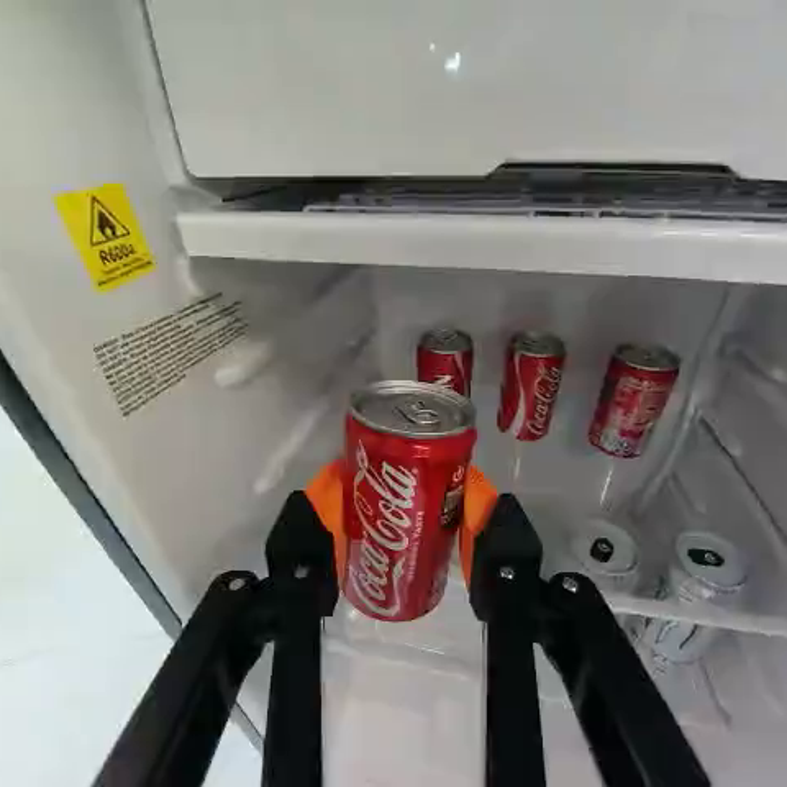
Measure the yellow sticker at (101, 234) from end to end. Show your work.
Real span ≈ 2.5 cm
Opposite edges: (76, 245), (136, 220)
Span in the image = √((136 - 76)² + (245 - 220)²) = 65 px
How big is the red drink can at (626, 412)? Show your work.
Real span ≈ 10.8 cm
Opposite edges: (610, 453), (652, 346)
Span in the image = √((652 - 610)² + (453 - 346)²) = 115 px
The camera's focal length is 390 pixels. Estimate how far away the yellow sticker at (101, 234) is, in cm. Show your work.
Distance from the camera = focal length × real span / span in the image = 390 × 2.5 / 65 = 15.0 cm
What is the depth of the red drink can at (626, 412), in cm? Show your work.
Distance from the camera = focal length × real span / span in the image = 390 × 10.8 / 115 = 36.6 cm
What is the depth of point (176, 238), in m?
0.170
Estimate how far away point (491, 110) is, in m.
0.128
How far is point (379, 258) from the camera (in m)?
0.152
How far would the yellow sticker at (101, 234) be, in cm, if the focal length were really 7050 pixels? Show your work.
Distance from the camera = focal length × real span / span in the image = 7050 × 2.5 / 65 = 271.2 cm
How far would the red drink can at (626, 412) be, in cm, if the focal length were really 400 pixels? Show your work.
Distance from the camera = focal length × real span / span in the image = 400 × 10.8 / 115 = 37.6 cm
